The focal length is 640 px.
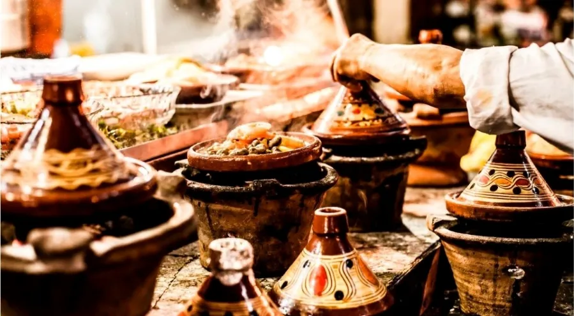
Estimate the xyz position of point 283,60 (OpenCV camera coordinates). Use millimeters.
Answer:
(-29, -752, 4934)

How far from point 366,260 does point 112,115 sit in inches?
53.1

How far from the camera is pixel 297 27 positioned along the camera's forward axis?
252 inches

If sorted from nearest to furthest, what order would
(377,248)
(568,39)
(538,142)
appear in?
(568,39), (377,248), (538,142)

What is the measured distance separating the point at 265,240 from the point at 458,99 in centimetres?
91

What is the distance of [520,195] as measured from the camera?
8.25ft

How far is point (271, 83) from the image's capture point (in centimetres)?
456

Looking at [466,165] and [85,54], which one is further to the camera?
[85,54]

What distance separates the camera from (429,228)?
8.98 feet

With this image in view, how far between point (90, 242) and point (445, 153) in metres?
3.16

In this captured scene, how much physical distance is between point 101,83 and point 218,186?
1.69 metres

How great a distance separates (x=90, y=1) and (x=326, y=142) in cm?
627

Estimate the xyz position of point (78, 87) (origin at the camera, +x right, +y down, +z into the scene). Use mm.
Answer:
(-517, -174, 1588)

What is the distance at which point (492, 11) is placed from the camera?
397 inches

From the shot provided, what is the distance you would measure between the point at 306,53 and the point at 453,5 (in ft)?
19.7

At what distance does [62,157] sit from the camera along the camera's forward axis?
1.52 meters

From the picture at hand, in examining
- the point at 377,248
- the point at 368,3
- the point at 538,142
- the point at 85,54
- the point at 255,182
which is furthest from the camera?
the point at 368,3

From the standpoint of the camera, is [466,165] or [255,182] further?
[466,165]

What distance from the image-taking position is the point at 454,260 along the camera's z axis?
2.67 meters

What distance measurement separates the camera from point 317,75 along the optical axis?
4.97 metres

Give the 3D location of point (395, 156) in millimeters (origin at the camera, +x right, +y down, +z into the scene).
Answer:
(540, -6, 3189)

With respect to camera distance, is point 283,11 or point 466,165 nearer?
point 466,165

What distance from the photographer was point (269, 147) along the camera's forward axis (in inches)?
99.8
